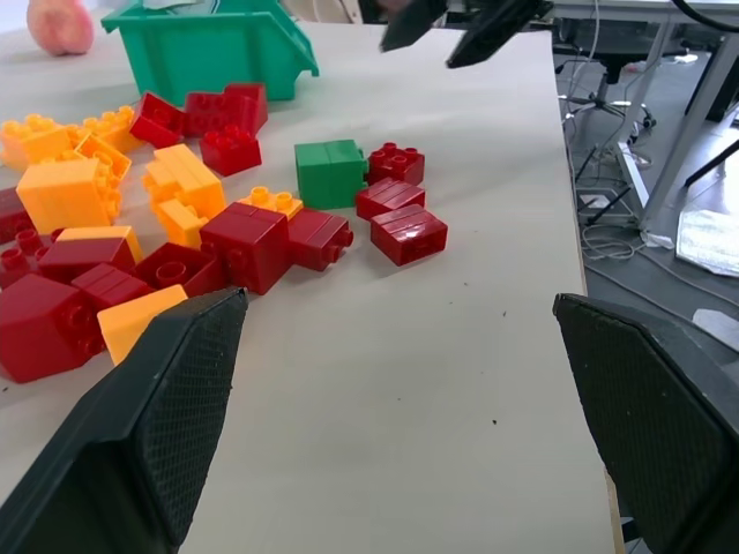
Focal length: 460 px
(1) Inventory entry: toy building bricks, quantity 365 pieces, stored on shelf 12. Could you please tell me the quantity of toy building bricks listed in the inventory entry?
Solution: 365 pieces
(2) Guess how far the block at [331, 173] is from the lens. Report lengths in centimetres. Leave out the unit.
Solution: 26.9
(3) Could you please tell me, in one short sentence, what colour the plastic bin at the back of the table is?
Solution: The plastic bin is green.
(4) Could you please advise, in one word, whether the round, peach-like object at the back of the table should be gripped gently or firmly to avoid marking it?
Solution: Gently
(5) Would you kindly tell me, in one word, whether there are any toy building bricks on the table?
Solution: Yes
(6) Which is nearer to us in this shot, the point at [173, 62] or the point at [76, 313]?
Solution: point at [76, 313]
